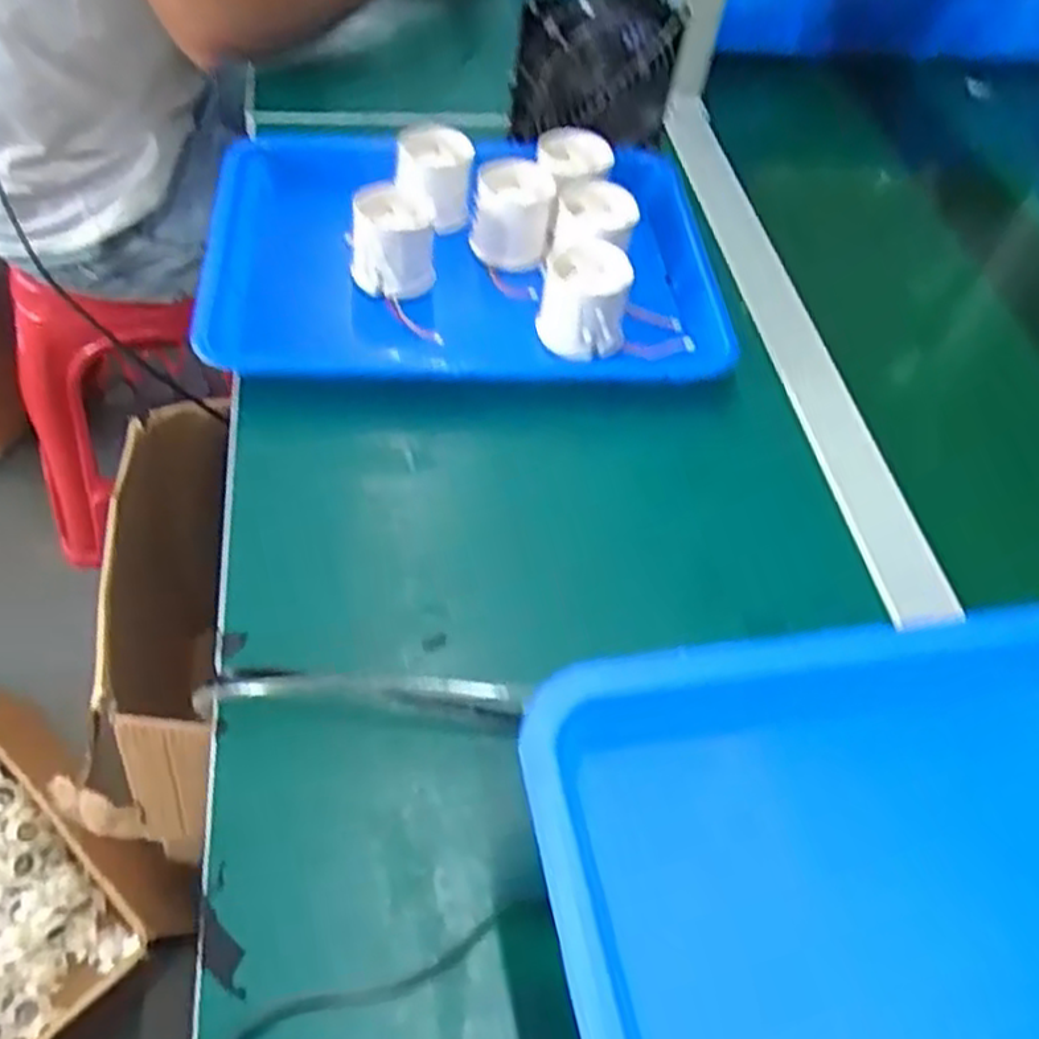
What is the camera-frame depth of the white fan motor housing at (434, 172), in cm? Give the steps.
Opposite edges: (438, 124), (438, 234)
Actual size across the line of sight ≈ 7.7 cm
Size in the image = 234 - 124 = 110 px
Focal length ≈ 930 px
Distance = focal length * actual size / size in the image = 930 * 7.7 / 110 = 65.1 cm
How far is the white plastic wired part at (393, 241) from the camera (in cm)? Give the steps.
Opposite edges: (392, 184), (392, 300)
Actual size across the line of sight ≈ 7.6 cm
Size in the image = 300 - 184 = 116 px
Distance = focal length * actual size / size in the image = 930 * 7.6 / 116 = 60.9 cm
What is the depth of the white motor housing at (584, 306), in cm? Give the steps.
Opposite edges: (586, 237), (585, 360)
Actual size across the line of sight ≈ 7.7 cm
Size in the image = sqrt((586 - 585)^2 + (360 - 237)^2) = 123 px
Distance = focal length * actual size / size in the image = 930 * 7.7 / 123 = 58.2 cm
